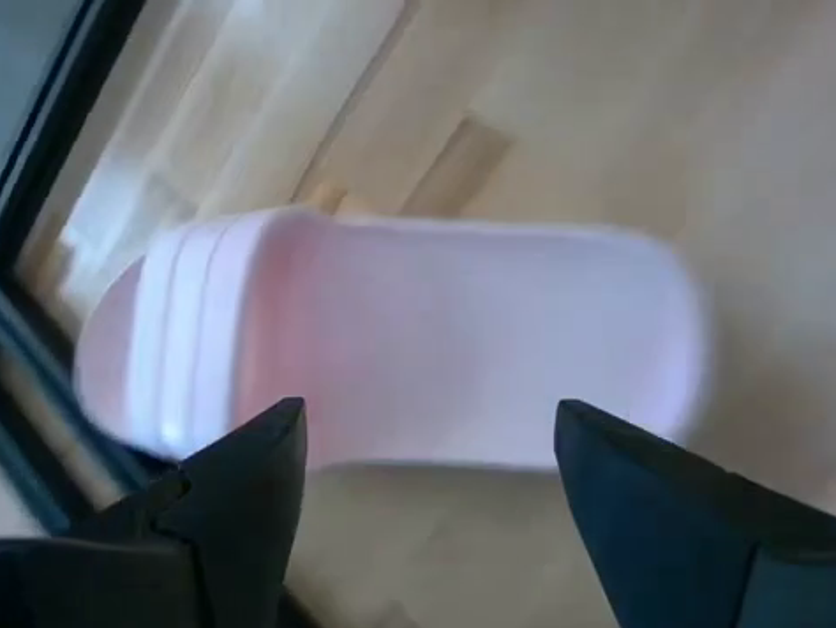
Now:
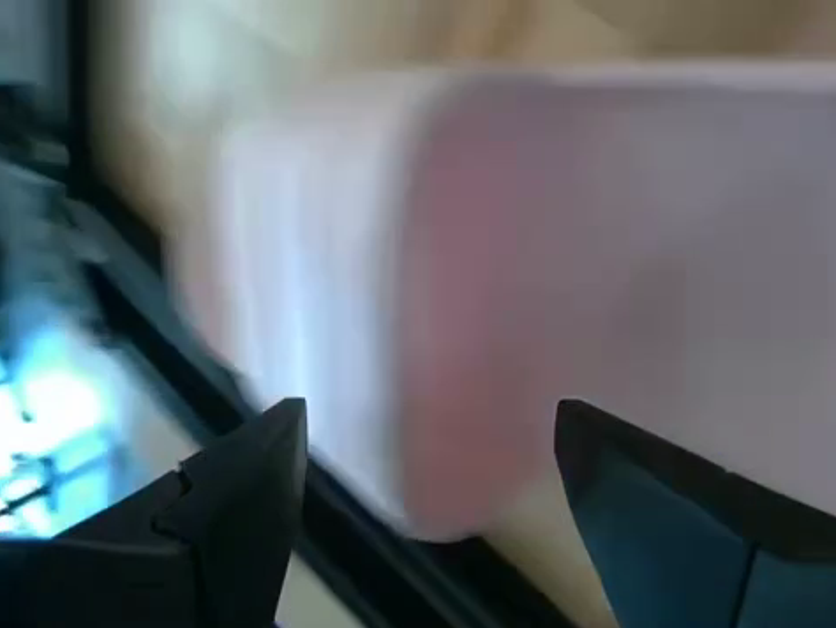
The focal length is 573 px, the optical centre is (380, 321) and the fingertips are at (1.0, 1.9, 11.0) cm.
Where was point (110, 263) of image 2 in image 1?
out of view
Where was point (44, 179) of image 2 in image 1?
out of view
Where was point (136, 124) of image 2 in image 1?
[67, 239]
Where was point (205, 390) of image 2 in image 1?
[44, 452]
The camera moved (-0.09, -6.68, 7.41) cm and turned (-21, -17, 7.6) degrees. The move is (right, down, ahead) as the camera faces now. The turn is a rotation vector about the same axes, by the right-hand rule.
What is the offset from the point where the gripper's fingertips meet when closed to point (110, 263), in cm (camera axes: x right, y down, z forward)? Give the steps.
Match in image 1: out of view, so can't triangulate
Depth by eye ≈ 26.1 cm
Right of the camera = (x - centre x) × depth / focal length = (110 - 380) × 26.1 / 573 = -12.3 cm
Down from the camera = (y - centre y) × depth / focal length = (263 - 321) × 26.1 / 573 = -2.6 cm
From the fingertips = (right, down, depth) - fingertips = (-12.3, -2.6, 26.1) - (1.0, 1.9, 11.0) = (-13.3, -4.5, 15.1) cm
Between the fingers? no
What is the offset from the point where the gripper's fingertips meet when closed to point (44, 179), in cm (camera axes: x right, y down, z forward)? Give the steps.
Match in image 1: out of view, so can't triangulate
Depth by eye ≈ 25.1 cm
Right of the camera ≈ -14.9 cm
Down from the camera ≈ -6.3 cm
From the fingertips = (right, down, depth) - fingertips = (-14.9, -6.3, 25.1) - (1.0, 1.9, 11.0) = (-15.9, -8.2, 14.1) cm
Between the fingers? no
